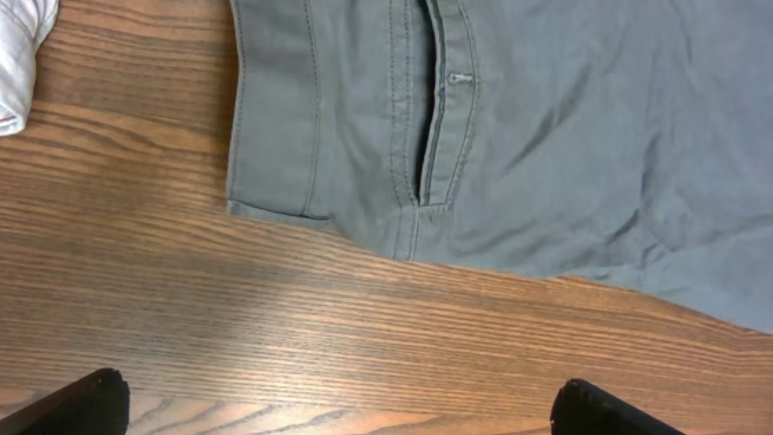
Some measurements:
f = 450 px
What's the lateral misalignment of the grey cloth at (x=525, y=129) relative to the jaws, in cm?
11.3 cm right
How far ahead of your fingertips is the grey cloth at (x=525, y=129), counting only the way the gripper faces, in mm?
around 209 mm
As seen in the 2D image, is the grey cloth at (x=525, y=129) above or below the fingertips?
above
